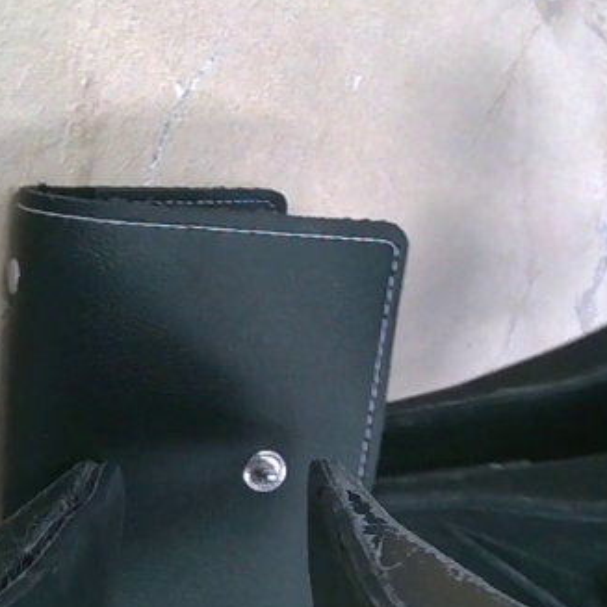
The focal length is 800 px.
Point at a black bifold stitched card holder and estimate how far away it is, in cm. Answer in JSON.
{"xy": [199, 318], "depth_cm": 15.2}
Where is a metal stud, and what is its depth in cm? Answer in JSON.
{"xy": [266, 466], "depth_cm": 16.6}
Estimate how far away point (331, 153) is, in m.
0.212
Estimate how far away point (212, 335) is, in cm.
15.4
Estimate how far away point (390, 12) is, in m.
0.215
